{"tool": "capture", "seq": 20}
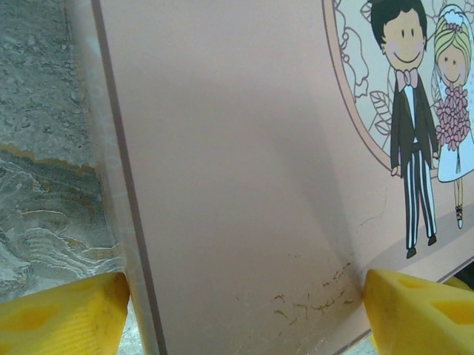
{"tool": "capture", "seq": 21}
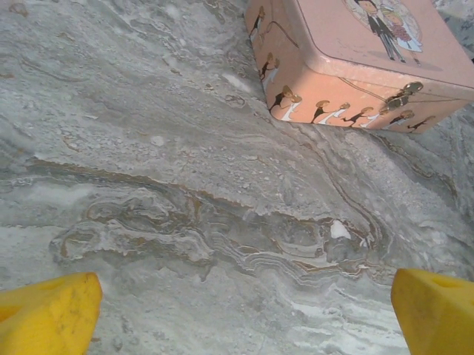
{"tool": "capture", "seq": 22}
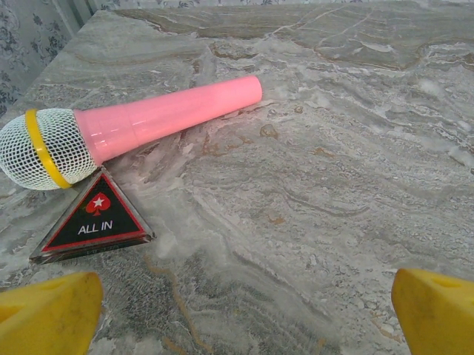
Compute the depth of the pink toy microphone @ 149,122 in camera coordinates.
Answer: approximately 194 millimetres
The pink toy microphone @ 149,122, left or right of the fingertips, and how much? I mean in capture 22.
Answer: 64 millimetres left
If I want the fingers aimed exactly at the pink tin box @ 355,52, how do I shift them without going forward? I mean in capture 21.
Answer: 97 millimetres right, 62 millimetres up
